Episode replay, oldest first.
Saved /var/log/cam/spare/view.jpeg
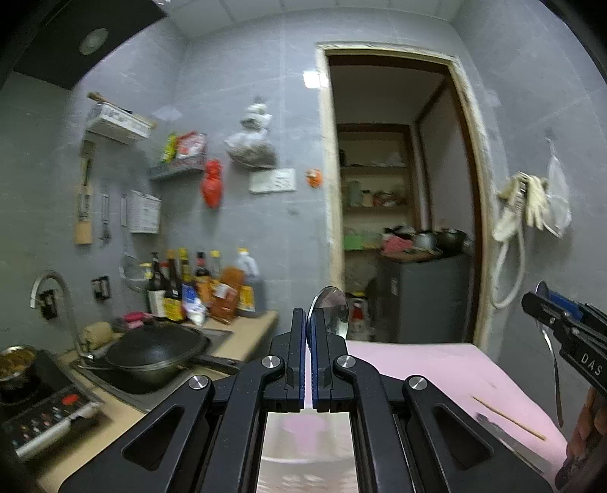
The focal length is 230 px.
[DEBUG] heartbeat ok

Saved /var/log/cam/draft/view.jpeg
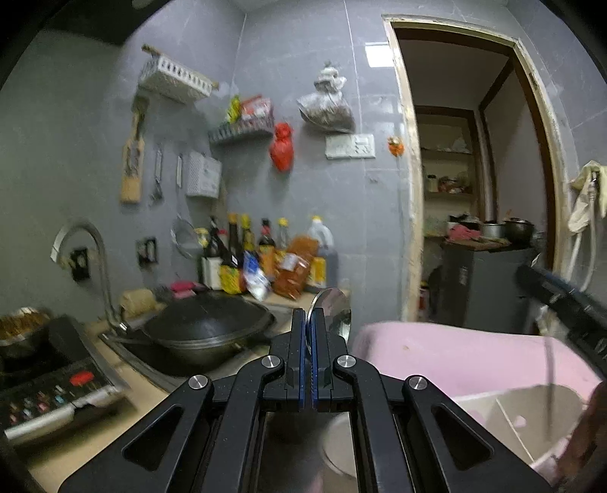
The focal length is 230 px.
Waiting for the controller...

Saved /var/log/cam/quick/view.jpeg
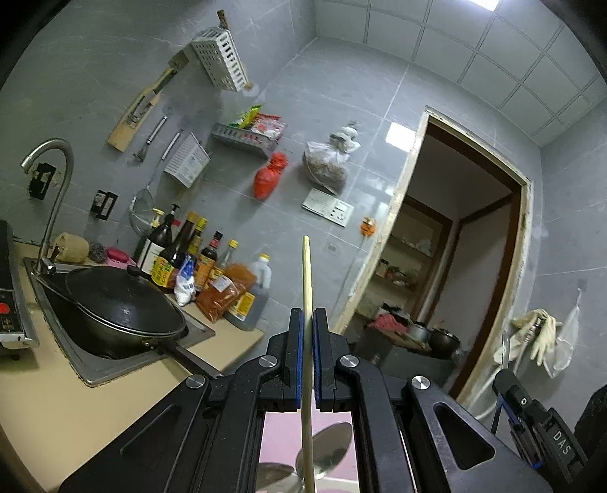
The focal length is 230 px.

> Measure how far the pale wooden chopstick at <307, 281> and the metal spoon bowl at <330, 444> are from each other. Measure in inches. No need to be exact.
roughly 5 in
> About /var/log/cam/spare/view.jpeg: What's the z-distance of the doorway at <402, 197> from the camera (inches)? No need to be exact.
roughly 81 in
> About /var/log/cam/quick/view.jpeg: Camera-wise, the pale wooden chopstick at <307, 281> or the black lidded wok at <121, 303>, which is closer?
the pale wooden chopstick
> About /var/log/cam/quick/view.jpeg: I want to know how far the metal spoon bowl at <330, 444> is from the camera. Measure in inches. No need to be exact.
roughly 5 in
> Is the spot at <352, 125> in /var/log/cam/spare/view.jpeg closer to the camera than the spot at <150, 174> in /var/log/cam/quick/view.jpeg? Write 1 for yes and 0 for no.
0
